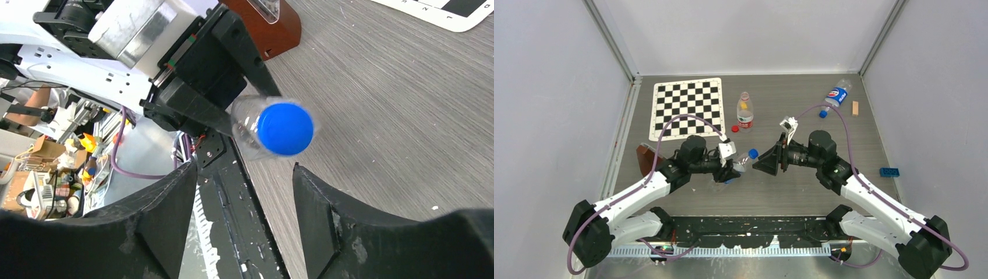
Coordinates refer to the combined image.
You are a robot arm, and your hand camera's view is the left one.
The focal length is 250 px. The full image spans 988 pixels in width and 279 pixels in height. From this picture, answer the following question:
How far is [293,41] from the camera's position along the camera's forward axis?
473mm

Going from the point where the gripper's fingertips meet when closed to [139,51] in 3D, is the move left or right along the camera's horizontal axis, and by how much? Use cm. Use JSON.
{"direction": "left", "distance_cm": 5.7}

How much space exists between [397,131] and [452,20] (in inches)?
6.39

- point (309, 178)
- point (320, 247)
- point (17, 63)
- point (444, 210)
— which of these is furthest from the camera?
point (17, 63)

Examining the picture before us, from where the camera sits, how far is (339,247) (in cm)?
7.2

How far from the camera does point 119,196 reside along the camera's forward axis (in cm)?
68.5

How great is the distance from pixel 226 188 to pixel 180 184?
1.140 feet

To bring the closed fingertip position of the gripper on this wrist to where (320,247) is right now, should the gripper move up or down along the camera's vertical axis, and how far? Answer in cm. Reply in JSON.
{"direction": "down", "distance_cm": 2.2}

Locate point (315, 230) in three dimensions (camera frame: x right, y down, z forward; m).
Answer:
(0.026, 0.035, 0.096)

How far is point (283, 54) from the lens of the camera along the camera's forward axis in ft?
1.62

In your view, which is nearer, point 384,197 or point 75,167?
point 384,197

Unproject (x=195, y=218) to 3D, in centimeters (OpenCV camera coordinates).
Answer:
(-10.1, 14.8, 47.4)

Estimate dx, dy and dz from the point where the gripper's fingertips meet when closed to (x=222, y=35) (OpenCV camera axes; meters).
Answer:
(-0.015, -0.090, 0.026)

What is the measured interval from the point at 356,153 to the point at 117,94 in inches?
15.16

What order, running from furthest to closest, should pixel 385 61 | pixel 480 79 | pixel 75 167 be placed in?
pixel 75 167, pixel 385 61, pixel 480 79

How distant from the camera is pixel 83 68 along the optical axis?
1.333ft

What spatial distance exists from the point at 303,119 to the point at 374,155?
22.8 cm

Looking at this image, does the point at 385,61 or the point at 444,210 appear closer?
the point at 444,210

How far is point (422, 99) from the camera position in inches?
12.13

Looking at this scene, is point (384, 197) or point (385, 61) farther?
point (385, 61)

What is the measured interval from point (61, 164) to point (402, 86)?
3273mm

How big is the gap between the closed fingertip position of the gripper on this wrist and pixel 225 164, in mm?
334

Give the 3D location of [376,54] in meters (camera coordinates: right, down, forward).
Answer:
(0.190, -0.126, 0.368)

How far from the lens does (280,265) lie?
0.34 m

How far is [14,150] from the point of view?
128.61 inches

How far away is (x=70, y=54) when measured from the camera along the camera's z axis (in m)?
0.40

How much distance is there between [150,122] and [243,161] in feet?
1.32
